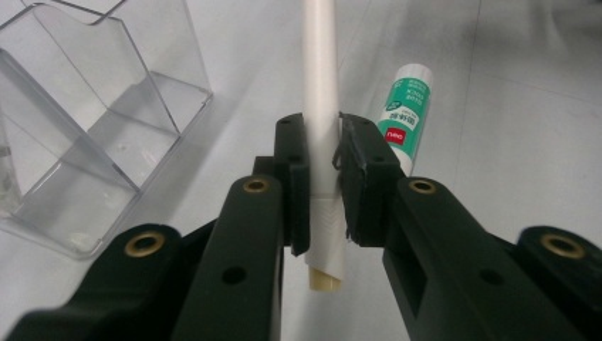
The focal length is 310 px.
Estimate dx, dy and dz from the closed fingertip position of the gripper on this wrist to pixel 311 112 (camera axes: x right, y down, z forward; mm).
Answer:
(-1, -14, -9)

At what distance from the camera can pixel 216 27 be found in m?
0.250

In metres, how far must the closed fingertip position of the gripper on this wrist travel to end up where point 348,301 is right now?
0.080

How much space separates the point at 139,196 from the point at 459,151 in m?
0.192

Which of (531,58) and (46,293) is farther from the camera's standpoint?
(531,58)

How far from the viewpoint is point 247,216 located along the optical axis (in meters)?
0.067

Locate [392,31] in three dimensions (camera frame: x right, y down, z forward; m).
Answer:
(0.075, -0.114, 0.252)

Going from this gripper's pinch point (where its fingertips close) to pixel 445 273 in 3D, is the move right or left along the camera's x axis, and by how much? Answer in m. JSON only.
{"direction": "right", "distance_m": 0.021}

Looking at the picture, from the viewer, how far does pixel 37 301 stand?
14.4 cm

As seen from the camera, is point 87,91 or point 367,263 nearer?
point 87,91

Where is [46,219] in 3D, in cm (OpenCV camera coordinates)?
(-10.3, 2.0, 12.4)

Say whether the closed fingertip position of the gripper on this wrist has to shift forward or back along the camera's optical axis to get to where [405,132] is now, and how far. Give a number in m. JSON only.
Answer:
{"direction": "forward", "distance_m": 0.059}

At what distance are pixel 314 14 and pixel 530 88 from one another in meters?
0.201

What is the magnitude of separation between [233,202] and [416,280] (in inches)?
1.86

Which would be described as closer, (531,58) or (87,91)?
(87,91)

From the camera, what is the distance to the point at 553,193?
0.178 metres

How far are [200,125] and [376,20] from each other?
0.173 m

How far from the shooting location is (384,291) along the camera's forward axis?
0.149 m

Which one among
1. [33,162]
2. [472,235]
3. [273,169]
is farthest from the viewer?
[33,162]

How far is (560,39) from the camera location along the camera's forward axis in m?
0.250

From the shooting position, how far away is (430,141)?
196 mm

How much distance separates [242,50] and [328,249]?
18.5 centimetres

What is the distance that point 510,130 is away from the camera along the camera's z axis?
0.662ft

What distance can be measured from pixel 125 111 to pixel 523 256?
157mm

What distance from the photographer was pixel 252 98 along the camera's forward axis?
0.211 m

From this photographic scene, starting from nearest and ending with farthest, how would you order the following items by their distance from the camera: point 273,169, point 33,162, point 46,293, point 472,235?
1. point 472,235
2. point 273,169
3. point 33,162
4. point 46,293

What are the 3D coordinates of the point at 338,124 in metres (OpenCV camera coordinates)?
(0.012, -0.015, 0.099)
